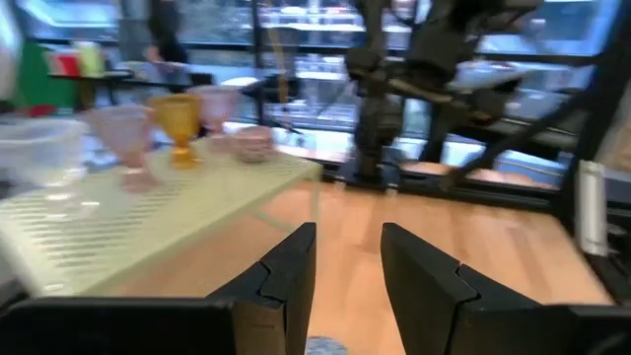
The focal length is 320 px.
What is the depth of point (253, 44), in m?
3.344
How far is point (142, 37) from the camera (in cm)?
334.8
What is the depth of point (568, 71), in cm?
291.9
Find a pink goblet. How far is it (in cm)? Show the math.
Pixel: (119, 122)
Endpoints: (119, 105), (125, 189)
Size in pixels = √((125 − 119)² + (189 − 105)²) = 84 px
Real size ≈ 9.8 cm
Distance = focal length × real size ÷ size in pixels = 320 × 9.8 ÷ 84 = 37.3 cm
